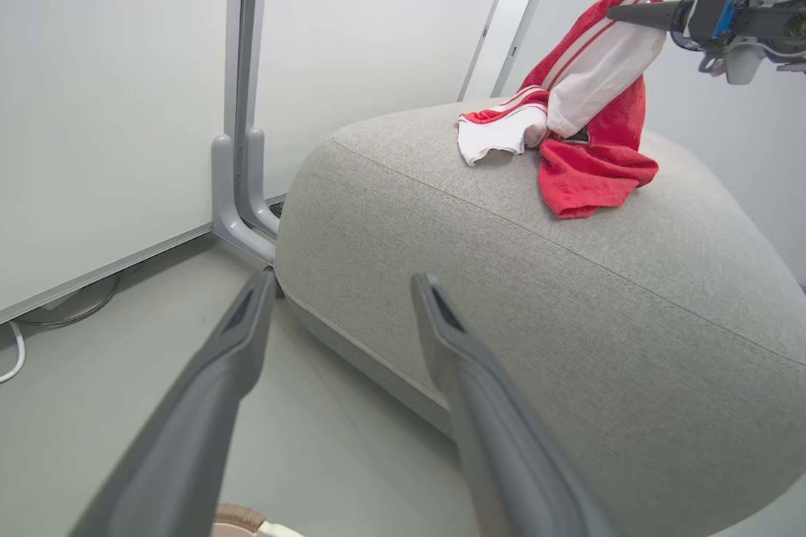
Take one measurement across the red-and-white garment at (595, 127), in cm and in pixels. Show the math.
Actual size ≈ 17.3 cm
Edge pixels: (541, 62), (643, 183)
Size in pixels = sqrt((643 - 541)^2 + (183 - 62)^2) = 158 px
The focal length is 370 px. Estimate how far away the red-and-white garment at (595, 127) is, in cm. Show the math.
Distance = focal length * actual size / size in pixels = 370 * 17.3 / 158 = 40.5 cm
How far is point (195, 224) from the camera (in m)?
0.646
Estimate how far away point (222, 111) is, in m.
0.580
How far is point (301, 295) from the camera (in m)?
0.492
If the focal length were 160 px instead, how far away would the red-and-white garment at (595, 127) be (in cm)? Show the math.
Distance = focal length * actual size / size in pixels = 160 * 17.3 / 158 = 17.5 cm
